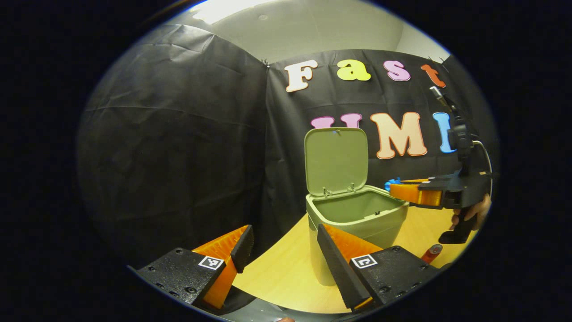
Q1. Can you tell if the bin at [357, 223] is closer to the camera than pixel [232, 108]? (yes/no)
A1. yes

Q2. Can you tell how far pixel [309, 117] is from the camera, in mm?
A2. 853 mm

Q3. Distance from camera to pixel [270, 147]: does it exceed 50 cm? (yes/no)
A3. yes

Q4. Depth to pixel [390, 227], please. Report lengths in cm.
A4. 18.8 cm

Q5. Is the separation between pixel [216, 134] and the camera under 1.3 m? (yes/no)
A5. yes

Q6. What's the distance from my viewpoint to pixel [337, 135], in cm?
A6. 35.0 cm

